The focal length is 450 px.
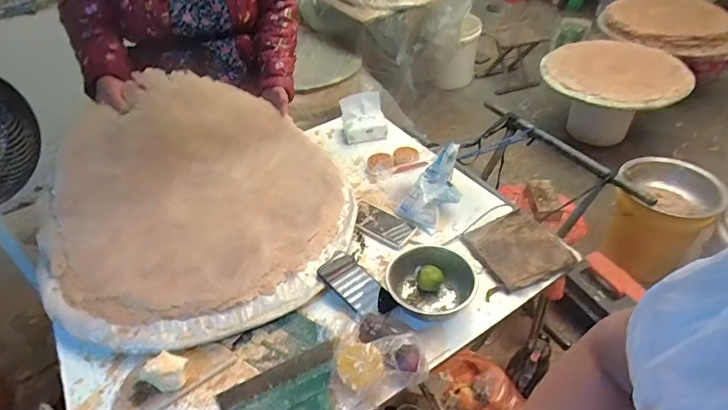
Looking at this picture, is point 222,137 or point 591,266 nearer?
point 222,137

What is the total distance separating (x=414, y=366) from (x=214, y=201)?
0.599m

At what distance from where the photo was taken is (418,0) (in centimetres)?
222.3

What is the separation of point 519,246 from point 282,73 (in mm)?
777

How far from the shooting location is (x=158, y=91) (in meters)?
1.022

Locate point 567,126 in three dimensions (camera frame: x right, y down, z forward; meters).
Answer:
(1.082, -0.417, 2.388)

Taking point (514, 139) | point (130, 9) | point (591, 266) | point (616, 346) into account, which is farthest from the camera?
point (591, 266)

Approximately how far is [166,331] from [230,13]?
82.5 centimetres

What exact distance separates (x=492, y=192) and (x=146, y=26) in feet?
3.144

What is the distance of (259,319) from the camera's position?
2.728 ft

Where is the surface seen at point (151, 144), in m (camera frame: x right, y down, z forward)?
(-0.476, -0.136, 1.006)

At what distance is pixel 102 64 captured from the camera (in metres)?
1.039

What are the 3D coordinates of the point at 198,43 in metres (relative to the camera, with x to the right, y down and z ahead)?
(-0.437, -0.427, 1.186)

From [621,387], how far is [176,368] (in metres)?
0.637

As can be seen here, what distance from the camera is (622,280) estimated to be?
1.491 m

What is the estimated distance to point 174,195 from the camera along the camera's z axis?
3.327ft

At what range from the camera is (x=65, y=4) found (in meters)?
1.091

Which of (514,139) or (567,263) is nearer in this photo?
(567,263)

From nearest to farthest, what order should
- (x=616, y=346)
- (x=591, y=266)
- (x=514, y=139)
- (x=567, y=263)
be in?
(x=616, y=346) < (x=567, y=263) < (x=514, y=139) < (x=591, y=266)

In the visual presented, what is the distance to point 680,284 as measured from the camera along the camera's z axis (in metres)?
0.255

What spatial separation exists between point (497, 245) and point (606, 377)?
563 mm

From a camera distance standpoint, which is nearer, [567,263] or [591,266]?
[567,263]

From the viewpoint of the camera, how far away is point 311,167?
44.79 inches
